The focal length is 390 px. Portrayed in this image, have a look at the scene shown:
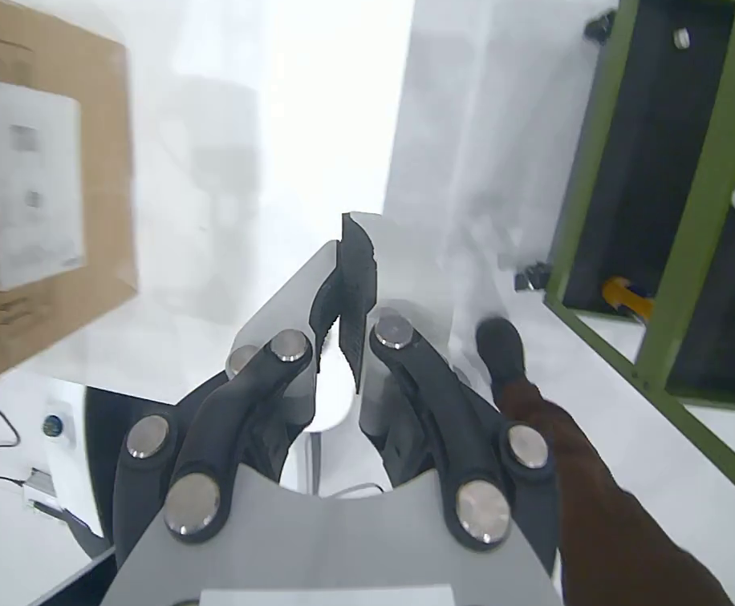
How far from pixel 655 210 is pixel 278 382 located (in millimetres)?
948

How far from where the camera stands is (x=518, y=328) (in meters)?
1.016

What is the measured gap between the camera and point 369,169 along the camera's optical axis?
0.320 metres

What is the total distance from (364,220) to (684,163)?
3.064ft

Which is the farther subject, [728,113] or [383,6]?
[728,113]

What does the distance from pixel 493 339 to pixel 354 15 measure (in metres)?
0.850

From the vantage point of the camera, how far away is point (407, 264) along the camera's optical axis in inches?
3.73

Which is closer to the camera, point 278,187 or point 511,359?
point 278,187

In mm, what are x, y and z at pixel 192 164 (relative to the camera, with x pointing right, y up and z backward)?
(-162, 122, -326)

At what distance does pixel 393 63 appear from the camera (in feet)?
0.942

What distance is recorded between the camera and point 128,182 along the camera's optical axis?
32.5 centimetres

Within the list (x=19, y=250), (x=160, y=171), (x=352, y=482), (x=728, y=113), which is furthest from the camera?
(x=352, y=482)

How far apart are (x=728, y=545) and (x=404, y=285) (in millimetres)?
1707

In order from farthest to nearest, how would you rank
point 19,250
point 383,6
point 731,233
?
point 731,233, point 383,6, point 19,250

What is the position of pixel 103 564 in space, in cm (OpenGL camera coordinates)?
(-54.3, -54.1, -80.1)

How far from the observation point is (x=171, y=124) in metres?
0.313

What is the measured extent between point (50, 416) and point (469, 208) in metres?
1.023

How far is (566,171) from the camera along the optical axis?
0.876 metres

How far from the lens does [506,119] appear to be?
0.841 meters

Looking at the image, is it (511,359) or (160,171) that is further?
(511,359)

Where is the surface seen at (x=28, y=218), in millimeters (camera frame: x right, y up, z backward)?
(-227, 54, -232)

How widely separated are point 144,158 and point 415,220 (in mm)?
690

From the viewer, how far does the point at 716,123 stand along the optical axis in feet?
1.490
